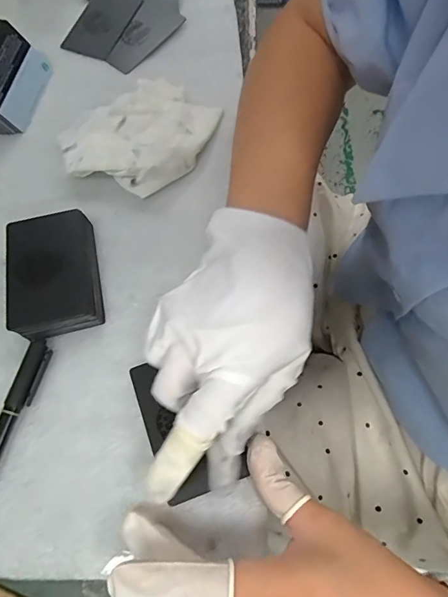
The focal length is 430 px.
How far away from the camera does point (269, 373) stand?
0.22m

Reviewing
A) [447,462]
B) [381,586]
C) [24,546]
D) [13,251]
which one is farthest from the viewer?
[447,462]

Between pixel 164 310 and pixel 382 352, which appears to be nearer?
pixel 164 310

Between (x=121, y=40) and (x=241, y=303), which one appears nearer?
(x=241, y=303)

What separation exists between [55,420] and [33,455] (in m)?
0.02

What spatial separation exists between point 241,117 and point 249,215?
0.09 m

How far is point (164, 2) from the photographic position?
42.0cm

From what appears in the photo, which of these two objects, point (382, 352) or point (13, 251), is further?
point (382, 352)

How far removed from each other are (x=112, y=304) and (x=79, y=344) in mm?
35

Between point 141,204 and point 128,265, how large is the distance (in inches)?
2.18

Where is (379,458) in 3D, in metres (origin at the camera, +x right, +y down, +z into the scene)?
(0.132, 0.137, 0.378)

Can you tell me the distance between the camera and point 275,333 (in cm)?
22.2

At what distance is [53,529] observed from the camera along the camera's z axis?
0.24 metres

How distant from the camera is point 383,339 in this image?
0.36 m

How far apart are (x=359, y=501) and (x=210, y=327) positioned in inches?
9.92

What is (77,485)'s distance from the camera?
248 millimetres

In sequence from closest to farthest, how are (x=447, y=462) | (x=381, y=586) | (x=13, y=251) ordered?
(x=381, y=586) → (x=13, y=251) → (x=447, y=462)

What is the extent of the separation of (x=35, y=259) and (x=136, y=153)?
0.11 meters

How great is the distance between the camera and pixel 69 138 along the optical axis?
13.59 inches

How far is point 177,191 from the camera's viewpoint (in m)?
0.34

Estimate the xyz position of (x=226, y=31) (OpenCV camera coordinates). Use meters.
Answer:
(0.002, -0.258, 0.411)

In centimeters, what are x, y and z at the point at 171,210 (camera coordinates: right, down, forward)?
(-4.2, -6.8, 33.1)

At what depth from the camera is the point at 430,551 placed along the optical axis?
354 mm
